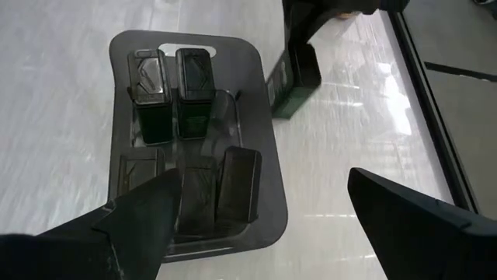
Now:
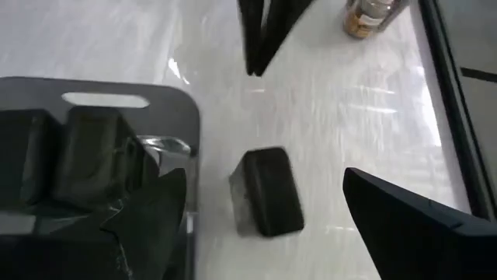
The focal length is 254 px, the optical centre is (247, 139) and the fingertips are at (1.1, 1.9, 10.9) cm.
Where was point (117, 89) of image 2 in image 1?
[200, 40]
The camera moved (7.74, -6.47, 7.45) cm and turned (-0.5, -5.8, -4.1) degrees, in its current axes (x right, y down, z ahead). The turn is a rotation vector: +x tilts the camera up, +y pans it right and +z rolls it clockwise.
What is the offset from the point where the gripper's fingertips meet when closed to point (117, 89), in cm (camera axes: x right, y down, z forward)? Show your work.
Same point in image 1: (200, 40)
Lens distortion: small
Without the rotation = (200, 40) rotated by (0.5, 5.8, 4.1) degrees = (233, 36)
Shift in x = 233 - 117 = 116 px
Pixels from centre = 233 - 247 = -14 px
Depth = (focal length × move right - pixels from centre × move ahead) / shift = (254 × 7.74 - (-14) × 7.45) / 116 = (1965.96 - (-104.3)) / 116 = 2070.26 / 116 = 17.8 cm
Right of the camera = (x - centre x) × depth / focal length = (117 - 247) × 17.8 / 254 = -9.1 cm
Down from the camera = (y - centre y) × depth / focal length = (89 - 139) × 17.8 / 254 = -3.5 cm
Offset = (right, down, depth) - fingertips = (-9.1, -3.5, 17.8) - (1.1, 1.9, 10.9) = (-10.2, -5.4, 6.9) cm
Between the fingers? no
